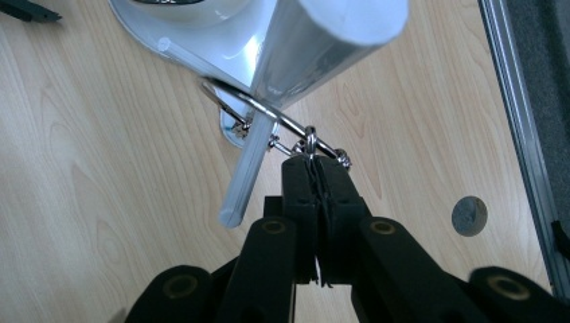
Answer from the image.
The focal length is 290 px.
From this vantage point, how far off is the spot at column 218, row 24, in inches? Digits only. 10.8
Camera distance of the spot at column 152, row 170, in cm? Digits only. 28.1
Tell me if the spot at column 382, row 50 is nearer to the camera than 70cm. yep
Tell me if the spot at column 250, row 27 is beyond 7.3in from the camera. yep
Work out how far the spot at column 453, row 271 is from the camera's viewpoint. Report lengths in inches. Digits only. 13.7
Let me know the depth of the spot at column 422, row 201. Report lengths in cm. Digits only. 33.5
